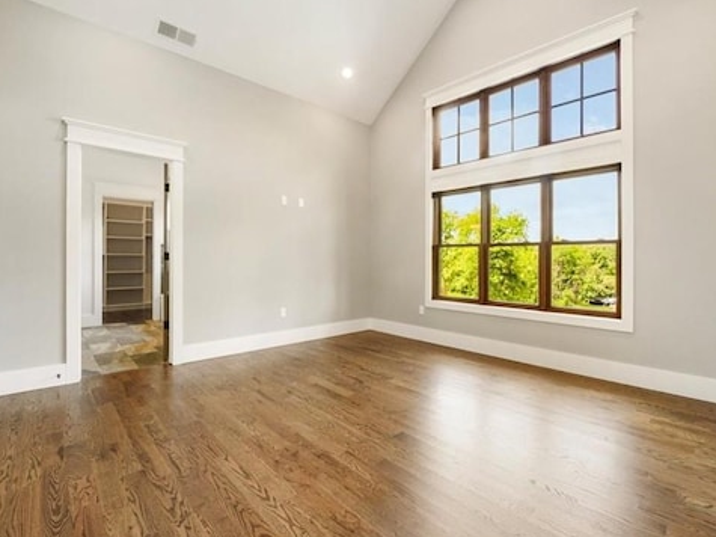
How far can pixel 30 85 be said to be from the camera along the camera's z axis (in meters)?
3.55

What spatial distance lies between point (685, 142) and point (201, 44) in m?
4.84

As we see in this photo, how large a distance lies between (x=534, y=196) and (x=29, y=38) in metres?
5.06

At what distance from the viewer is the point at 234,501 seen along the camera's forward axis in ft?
6.16

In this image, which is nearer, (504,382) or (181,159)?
(504,382)

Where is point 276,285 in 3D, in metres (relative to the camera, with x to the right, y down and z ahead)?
(-1.06, 0.23, 5.15)

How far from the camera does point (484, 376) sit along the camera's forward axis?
366 centimetres

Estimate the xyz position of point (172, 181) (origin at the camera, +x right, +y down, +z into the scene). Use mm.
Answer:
(-2039, -968, 4350)

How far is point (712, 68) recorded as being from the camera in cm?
282

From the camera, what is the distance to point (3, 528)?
1750 mm

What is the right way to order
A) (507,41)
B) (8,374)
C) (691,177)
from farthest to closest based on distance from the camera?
(507,41) → (8,374) → (691,177)

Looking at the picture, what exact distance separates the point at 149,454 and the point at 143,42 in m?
4.01

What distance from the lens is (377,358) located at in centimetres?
442

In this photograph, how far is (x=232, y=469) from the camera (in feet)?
7.11

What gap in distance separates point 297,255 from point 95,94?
274cm

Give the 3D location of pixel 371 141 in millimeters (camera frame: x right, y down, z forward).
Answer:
(245, -2079, 6136)

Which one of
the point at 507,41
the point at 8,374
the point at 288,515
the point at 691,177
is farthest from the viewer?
the point at 507,41

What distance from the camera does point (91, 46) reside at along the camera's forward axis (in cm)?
382

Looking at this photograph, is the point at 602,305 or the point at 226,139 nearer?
the point at 602,305

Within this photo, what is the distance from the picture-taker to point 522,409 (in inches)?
113

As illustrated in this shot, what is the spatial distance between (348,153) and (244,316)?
290 cm

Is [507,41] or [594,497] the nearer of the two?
[594,497]

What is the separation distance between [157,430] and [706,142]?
15.4 ft
